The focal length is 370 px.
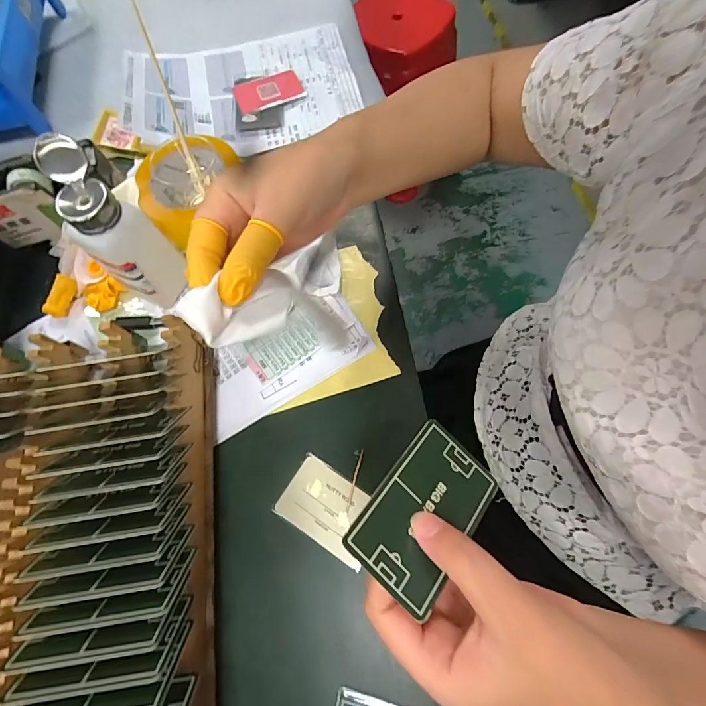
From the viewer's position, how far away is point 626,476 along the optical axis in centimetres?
24.3

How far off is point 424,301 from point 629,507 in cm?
100.6

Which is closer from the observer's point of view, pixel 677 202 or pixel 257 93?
pixel 677 202

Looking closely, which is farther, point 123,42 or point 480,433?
point 123,42

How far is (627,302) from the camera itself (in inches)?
9.11

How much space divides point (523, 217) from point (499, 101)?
1.07 meters

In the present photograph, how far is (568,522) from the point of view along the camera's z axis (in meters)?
0.36

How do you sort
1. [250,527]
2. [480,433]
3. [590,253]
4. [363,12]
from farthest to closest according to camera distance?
1. [363,12]
2. [480,433]
3. [250,527]
4. [590,253]

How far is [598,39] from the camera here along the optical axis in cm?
23.0

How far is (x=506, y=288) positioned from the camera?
47.13 inches

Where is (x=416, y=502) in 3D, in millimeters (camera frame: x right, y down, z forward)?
(33, 78, 192)

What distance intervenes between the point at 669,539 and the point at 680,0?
28.2cm

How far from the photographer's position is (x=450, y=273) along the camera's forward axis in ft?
4.01

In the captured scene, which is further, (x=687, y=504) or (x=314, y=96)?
(x=314, y=96)

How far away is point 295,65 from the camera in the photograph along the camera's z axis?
1.624 feet

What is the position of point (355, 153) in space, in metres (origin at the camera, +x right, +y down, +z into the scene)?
(0.001, -0.128, 0.239)

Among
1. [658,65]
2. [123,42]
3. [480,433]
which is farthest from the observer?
[123,42]

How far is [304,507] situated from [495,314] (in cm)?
102.5

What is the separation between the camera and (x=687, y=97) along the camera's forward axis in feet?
0.59

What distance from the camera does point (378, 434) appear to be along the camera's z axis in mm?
335

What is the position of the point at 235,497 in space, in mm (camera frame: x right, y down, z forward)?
(-102, 126, 322)

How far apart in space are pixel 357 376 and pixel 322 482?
10.2 cm

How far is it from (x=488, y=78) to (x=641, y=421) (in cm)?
30.5
